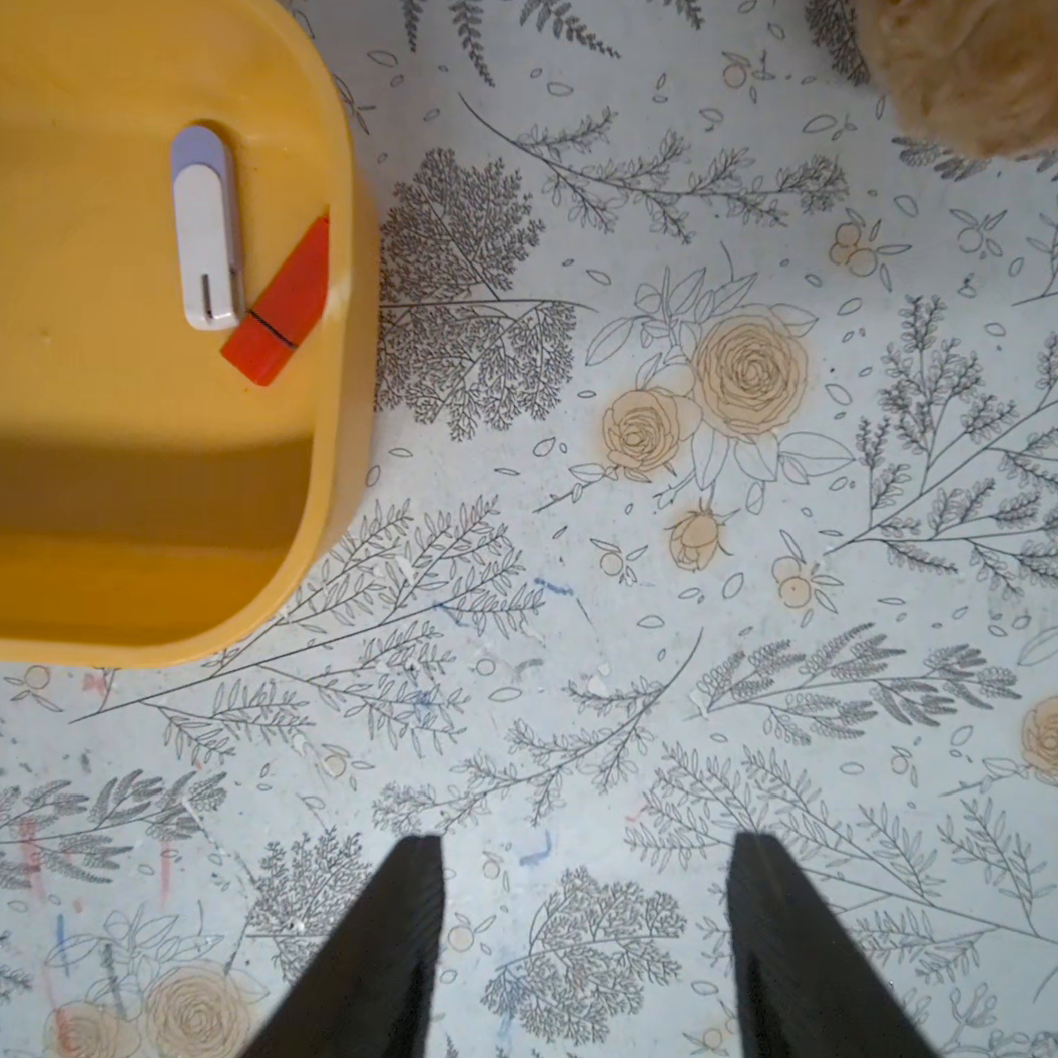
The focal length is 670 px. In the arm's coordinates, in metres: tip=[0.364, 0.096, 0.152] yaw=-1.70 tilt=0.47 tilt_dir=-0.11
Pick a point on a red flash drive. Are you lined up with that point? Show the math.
Red flash drive: at (290, 305)
Where the gripper would land: (592, 643)
Error right in the picture ≈ -0.099 m
Error up in the picture ≈ 0.105 m
Picture right, in the arm's axes = (cos(yaw), sin(yaw)) = (cos(-1.70), sin(-1.70)) = (-0.129, -0.992)
Picture up, in the arm's axes = (-sin(yaw), cos(yaw)) = (0.992, -0.129)
Move = error right · picture right + error up · picture up = -0.099 · (-0.129, -0.992) + 0.105 · (0.992, -0.129) = (0.117, 0.085) m
Goal = tip + move = (0.364, 0.096) + (0.117, 0.085) = (0.481, 0.181) m
Distance to move = √(0.117² + 0.085²) = 0.145 m
Lined up (within 0.02 m)? 0.145 ≥ 0.02, so no
